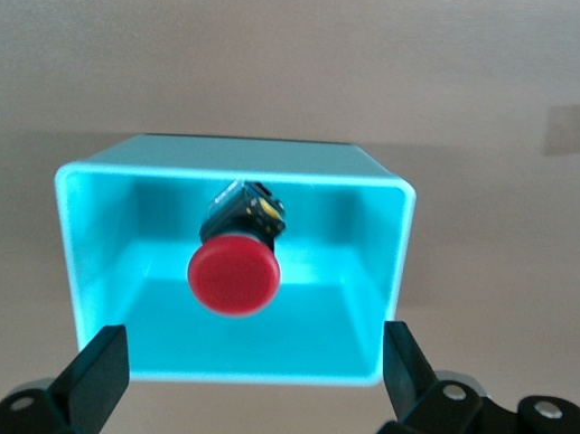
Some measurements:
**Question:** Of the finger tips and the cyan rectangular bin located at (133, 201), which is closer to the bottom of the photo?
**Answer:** the finger tips

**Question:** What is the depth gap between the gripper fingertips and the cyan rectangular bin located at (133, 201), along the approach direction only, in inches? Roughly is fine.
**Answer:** 3

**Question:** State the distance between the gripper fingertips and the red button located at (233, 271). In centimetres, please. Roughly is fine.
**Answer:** 3

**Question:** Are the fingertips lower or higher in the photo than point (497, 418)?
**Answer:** higher

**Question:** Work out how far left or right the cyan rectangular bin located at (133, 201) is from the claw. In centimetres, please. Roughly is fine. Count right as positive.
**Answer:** -8

